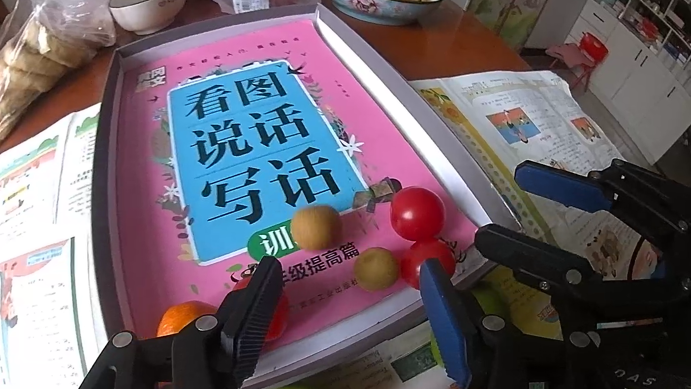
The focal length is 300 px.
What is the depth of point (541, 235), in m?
0.211
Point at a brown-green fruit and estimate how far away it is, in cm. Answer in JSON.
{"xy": [377, 269], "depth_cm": 14.6}
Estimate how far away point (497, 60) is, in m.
0.375
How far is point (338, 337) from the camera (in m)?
0.143
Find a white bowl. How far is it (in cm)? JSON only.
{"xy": [147, 5], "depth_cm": 24.9}
